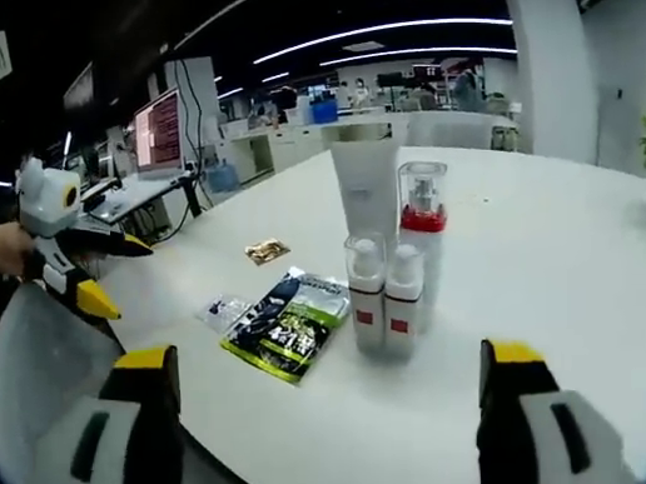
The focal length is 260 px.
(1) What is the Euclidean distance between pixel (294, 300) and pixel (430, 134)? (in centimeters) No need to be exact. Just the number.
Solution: 111
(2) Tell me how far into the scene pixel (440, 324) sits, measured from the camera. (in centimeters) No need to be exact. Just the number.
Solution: 25
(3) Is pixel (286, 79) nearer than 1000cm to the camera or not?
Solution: Yes
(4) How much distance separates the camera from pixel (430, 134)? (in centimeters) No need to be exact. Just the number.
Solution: 110
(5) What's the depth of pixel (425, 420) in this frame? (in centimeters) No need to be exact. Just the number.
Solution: 17
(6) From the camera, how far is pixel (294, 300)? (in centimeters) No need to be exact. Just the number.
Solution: 33
